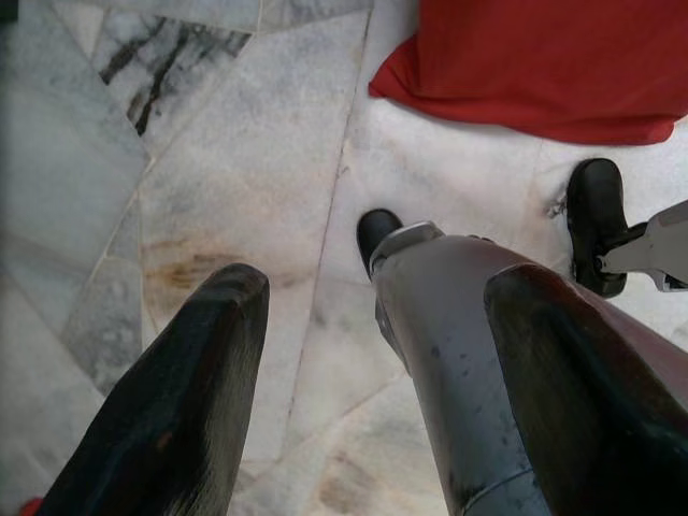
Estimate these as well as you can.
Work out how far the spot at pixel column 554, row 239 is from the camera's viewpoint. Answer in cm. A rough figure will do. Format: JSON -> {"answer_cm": 61}
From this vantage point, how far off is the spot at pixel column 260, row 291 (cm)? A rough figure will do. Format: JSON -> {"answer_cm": 9}
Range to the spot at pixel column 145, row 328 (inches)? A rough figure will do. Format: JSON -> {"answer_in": 25}
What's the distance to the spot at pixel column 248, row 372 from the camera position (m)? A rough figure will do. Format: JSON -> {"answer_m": 0.09}
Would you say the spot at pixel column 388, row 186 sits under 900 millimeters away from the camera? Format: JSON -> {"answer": true}
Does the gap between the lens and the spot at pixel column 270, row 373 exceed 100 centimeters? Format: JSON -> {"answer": false}
